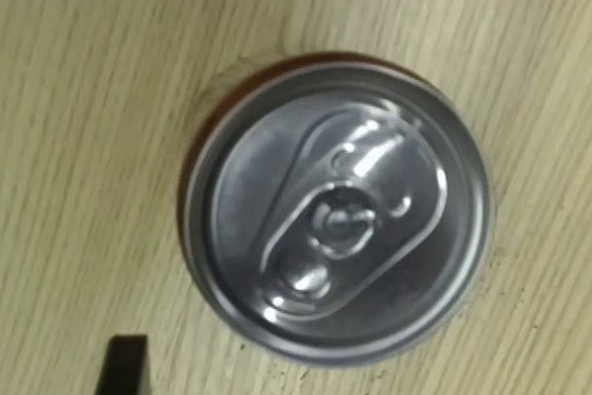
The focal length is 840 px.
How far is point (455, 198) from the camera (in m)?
0.146
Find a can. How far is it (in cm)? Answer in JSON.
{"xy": [335, 194], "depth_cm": 14.5}
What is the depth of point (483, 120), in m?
0.246
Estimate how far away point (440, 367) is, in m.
0.266
